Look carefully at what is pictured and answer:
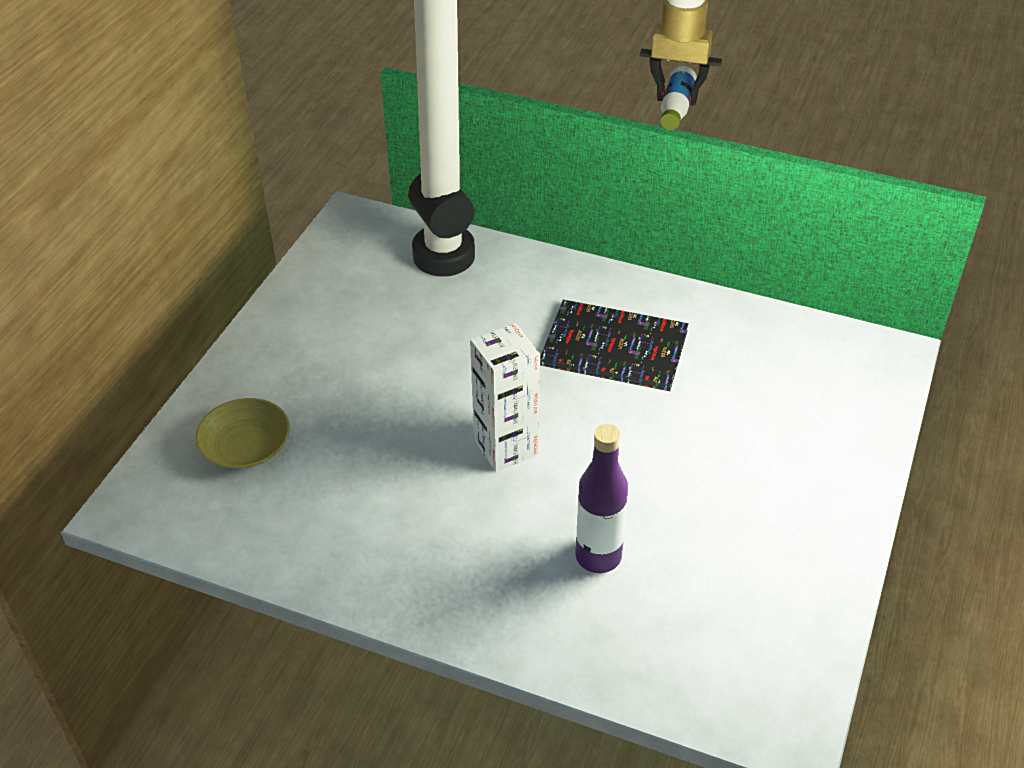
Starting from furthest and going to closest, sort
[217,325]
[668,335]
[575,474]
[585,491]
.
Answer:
[217,325] > [668,335] > [575,474] > [585,491]

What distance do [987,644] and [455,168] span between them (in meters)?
1.381

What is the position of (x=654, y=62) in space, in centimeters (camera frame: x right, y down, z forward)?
(22.4, -50.6, 202.6)

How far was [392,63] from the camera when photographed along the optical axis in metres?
3.885

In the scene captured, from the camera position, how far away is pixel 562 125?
2.190 meters

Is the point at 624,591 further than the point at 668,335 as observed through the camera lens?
No

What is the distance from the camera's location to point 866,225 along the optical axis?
209.7 centimetres

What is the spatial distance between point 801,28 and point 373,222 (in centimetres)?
235.1

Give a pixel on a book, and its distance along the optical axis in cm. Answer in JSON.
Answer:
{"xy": [615, 345], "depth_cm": 190.0}

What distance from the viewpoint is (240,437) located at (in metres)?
1.792

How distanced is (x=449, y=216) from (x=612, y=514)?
61.9 cm

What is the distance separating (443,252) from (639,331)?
33.9cm

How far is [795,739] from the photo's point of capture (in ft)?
4.816

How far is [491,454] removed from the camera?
5.709 ft

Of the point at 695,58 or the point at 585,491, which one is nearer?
the point at 585,491

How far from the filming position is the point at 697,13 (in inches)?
76.13

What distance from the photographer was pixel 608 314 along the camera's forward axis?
1948 millimetres

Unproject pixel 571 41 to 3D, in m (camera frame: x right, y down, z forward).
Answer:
(0.183, -1.055, 3.967)

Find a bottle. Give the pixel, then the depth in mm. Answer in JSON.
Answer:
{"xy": [677, 97], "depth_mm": 2047}
